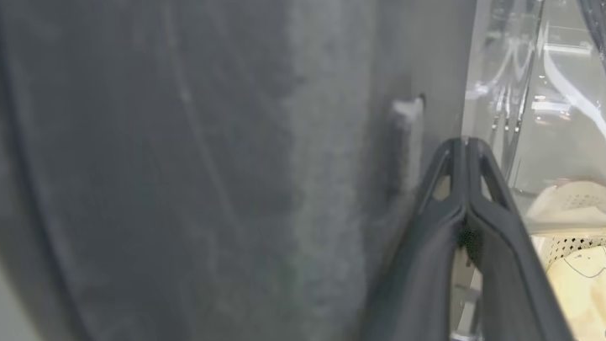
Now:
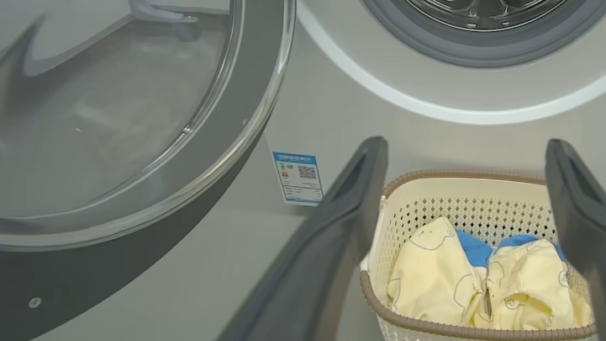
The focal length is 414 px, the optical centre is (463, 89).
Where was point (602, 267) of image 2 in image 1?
on the gripper
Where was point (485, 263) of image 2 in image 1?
out of view
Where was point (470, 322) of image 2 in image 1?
out of view
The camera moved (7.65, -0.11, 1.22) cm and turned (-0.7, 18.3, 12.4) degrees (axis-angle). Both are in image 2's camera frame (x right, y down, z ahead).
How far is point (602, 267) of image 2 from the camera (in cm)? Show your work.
Same point in image 1: it moves with the camera, so can't triangulate
Estimated depth ≈ 7.3 cm
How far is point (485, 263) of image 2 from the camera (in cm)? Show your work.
Same point in image 1: out of view, so can't triangulate
Estimated depth ≈ 60.4 cm
